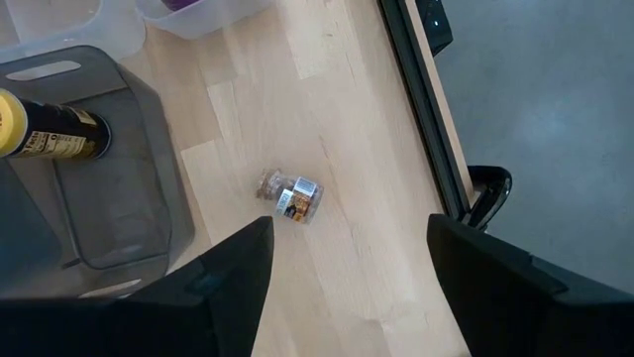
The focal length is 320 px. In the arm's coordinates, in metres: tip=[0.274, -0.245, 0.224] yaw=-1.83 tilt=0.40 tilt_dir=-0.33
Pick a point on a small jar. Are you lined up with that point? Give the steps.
Small jar: at (295, 192)
Going straight down, the gripper lands at: (320, 205)
Offset right in the image ≈ -0.024 m
Offset up in the image ≈ 0.012 m
Image right, in the arm's axes = (cos(yaw), sin(yaw)) = (cos(-1.83), sin(-1.83)) = (-0.256, -0.967)
Image up, in the arm's axes = (-sin(yaw), cos(yaw)) = (0.967, -0.256)
Move = offset right × image right + offset up × image up = -0.024 × (-0.256, -0.967) + 0.012 × (0.967, -0.256) = (0.018, 0.020) m
Target = tip + move = (0.274, -0.245) + (0.018, 0.020) = (0.292, -0.225) m
Length of the move = √(0.018² + 0.020²) = 0.027 m
Lined up (within 0.02 m)? 0.027 ≥ 0.02, so no
